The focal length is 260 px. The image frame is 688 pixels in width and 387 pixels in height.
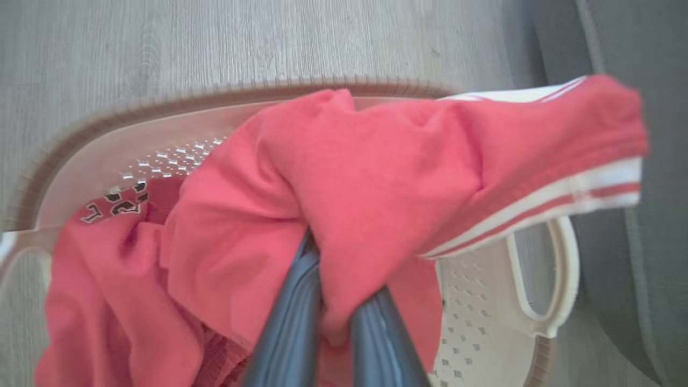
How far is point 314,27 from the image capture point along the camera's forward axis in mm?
314

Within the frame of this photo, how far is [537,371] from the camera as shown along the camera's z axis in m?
0.154

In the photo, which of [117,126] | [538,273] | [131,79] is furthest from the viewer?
[538,273]

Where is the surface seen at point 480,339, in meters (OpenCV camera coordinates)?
(0.107, 0.119, 0.198)

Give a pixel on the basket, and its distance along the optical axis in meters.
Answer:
(561, 301), 0.147 meters

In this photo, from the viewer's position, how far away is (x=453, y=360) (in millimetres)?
204

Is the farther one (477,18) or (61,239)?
(477,18)

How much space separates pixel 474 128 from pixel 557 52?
0.305 meters

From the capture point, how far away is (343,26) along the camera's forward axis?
32.0 centimetres

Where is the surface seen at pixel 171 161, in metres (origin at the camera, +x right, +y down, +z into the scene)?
(-0.116, -0.016, 0.178)

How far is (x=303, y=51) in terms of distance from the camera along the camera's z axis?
308 millimetres

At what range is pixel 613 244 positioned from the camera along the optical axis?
24.4 centimetres

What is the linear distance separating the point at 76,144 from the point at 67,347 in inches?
3.94

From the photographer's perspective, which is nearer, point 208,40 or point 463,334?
point 463,334

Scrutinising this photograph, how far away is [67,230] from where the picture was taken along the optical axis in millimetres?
132

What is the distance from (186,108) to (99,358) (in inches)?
5.22

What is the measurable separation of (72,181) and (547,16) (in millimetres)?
447

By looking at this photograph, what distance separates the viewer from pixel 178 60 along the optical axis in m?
0.284
